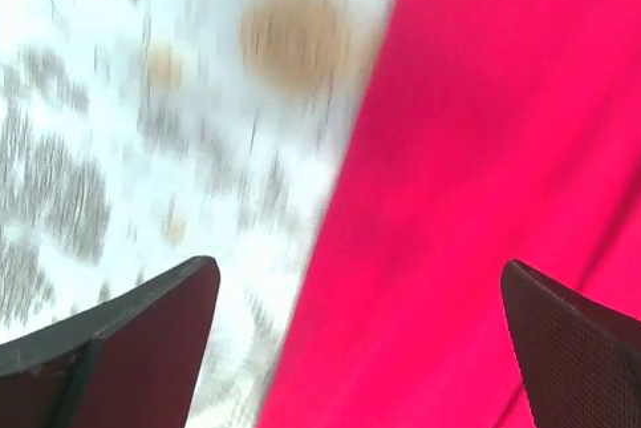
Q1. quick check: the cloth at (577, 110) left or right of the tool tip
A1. right

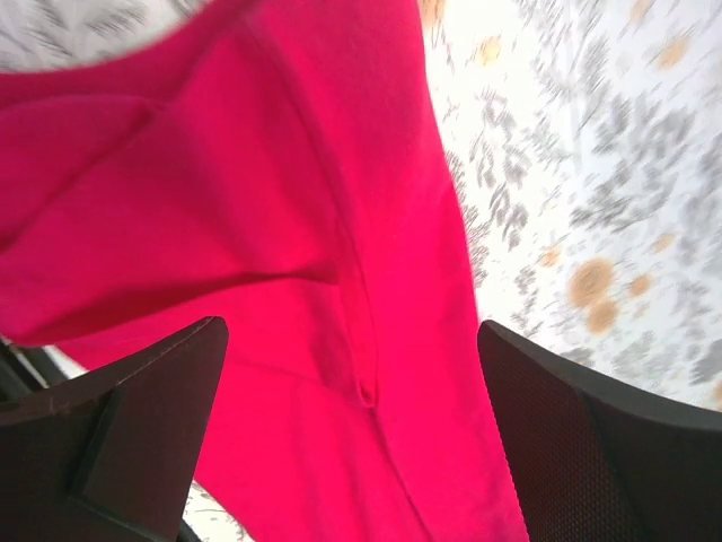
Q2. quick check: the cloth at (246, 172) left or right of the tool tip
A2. left

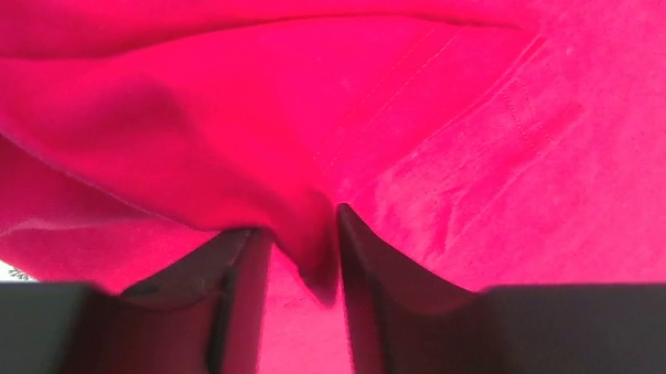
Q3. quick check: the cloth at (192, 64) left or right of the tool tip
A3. left

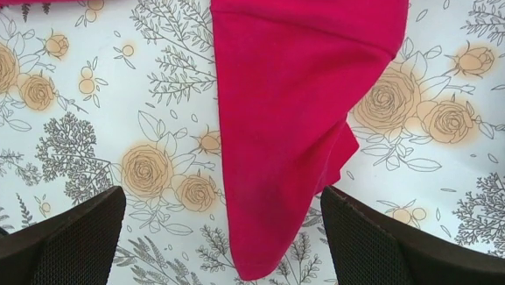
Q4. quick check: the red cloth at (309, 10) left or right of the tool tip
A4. right

